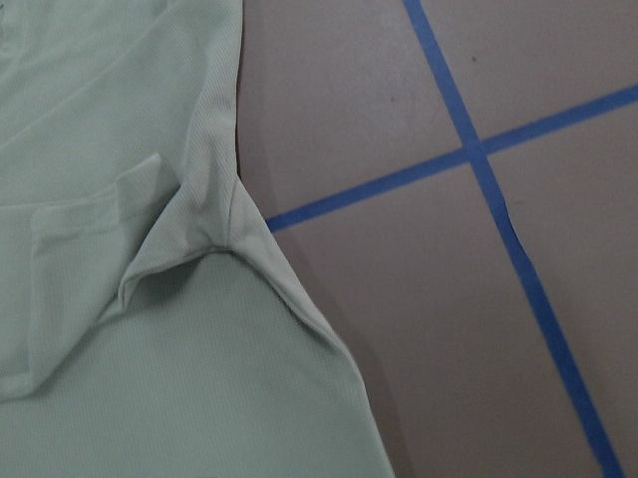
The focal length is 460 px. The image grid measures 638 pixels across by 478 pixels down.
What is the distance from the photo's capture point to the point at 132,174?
30.3 centimetres

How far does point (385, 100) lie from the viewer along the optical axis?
0.291 metres

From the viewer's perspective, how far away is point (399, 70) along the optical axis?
0.960 ft

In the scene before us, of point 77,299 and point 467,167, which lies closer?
point 467,167

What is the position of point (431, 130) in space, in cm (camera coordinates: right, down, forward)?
(6.7, -6.5, 28.0)

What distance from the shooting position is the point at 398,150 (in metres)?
0.282

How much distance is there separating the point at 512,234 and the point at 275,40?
20.1cm

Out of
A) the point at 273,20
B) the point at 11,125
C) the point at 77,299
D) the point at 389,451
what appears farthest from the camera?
the point at 11,125

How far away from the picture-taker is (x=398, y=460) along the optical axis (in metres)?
0.248

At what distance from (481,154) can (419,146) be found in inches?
1.44

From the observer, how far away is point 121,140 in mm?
324

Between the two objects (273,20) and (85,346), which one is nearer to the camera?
(85,346)

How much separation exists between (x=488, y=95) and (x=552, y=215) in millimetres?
81

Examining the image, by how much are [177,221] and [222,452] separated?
13.9cm

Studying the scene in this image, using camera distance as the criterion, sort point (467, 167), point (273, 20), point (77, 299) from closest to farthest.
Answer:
point (467, 167) < point (77, 299) < point (273, 20)

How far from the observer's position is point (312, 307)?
26.9 centimetres

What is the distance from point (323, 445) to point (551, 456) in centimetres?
11.8

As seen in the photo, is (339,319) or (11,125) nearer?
(339,319)

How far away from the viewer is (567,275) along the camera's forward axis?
0.248 metres

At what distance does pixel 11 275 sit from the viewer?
0.320m

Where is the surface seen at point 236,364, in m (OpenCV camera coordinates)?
(-0.050, 0.077, 0.277)

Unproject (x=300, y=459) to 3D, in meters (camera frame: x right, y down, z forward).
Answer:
(-0.011, 0.125, 0.259)

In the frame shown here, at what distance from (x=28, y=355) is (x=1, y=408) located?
4.2 cm
